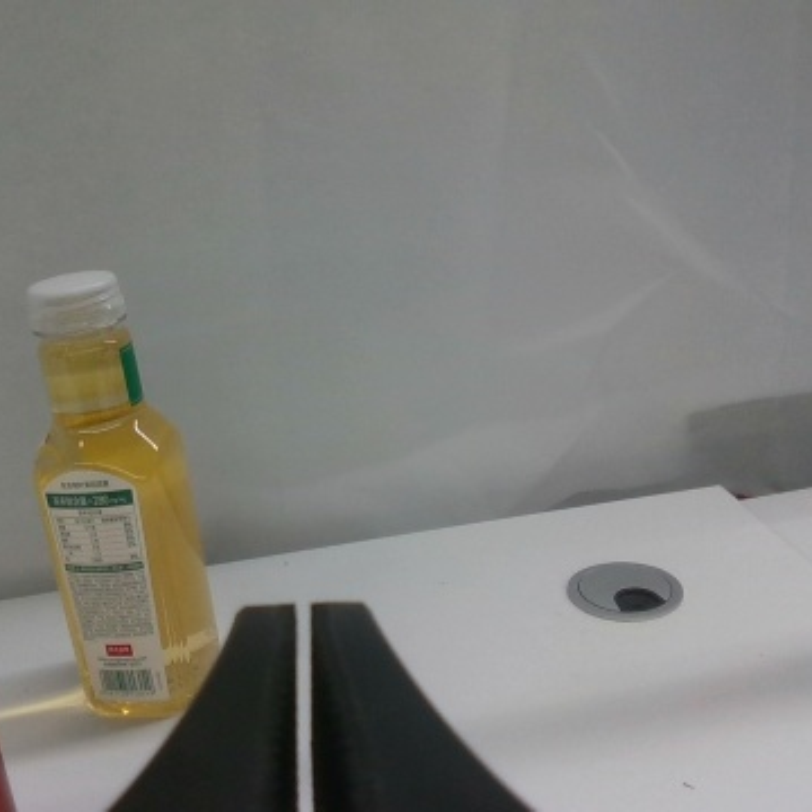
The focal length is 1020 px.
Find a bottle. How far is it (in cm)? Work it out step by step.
Location: (109, 474)
Endpoints: (70, 273), (158, 716)
Apparent size = √((158 − 70)² + (716 − 273)²) = 452 px
Physical size ≈ 20.6 cm
Depth = focal length × physical size ÷ apparent size = 1020 × 20.6 ÷ 452 = 46.5 cm
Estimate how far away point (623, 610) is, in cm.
50.8
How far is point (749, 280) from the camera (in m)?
0.631
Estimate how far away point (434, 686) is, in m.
0.468
